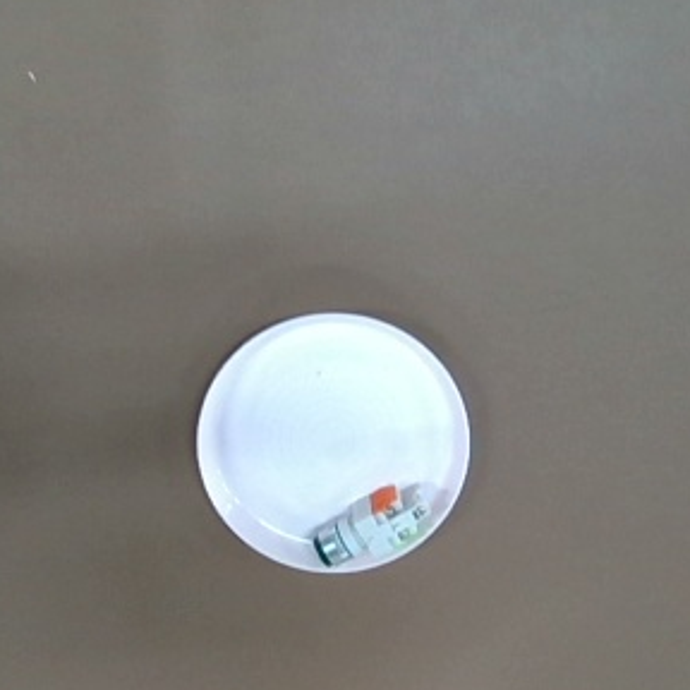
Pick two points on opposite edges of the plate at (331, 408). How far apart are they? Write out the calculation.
Real size ≈ 18.4 cm
Edge pixels: (197, 443), (468, 443)
Apparent size = 468 - 197 = 271 px
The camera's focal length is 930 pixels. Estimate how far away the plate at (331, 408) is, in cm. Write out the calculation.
Depth = focal length × real size / apparent size = 930 × 18.4 / 271 = 63.1 cm
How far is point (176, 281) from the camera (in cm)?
61.8
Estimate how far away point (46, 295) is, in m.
0.622
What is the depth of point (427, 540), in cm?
66.6
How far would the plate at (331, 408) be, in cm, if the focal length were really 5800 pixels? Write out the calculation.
Depth = focal length × real size / apparent size = 5800 × 18.4 / 271 = 393.8 cm
